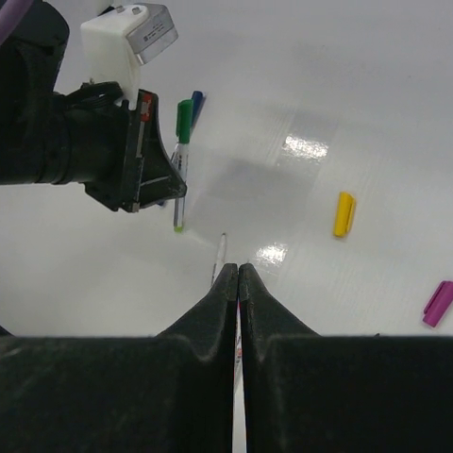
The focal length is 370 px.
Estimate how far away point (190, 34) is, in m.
0.463
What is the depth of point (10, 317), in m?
0.502
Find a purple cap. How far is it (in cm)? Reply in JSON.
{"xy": [447, 290], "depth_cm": 30.1}
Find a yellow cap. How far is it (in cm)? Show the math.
Position in the image: (346, 203)
Edges: (341, 237), (348, 194)
Apparent size = √((348 - 341)² + (237 - 194)²) = 44 px
True size ≈ 4.1 cm
Depth = focal length × true size / apparent size = 370 × 4.1 / 44 = 34.5 cm
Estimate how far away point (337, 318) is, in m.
0.338
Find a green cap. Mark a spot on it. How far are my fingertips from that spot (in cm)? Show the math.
Where the fingertips would meet: pixel (238, 270), depth ≈ 15.0 cm
Green cap: pixel (185, 108), depth ≈ 34.4 cm
Forward = object depth - fingertip depth = 34.4 - 15.0 = 19.4 cm
Right of the fingertips ≈ -5.1 cm
Down from the fingertips ≈ -13.1 cm
Distance = √(forward² + right² + down²) = √(19.4² + (-5.1)² + (-13.1)²) = 24.0 cm
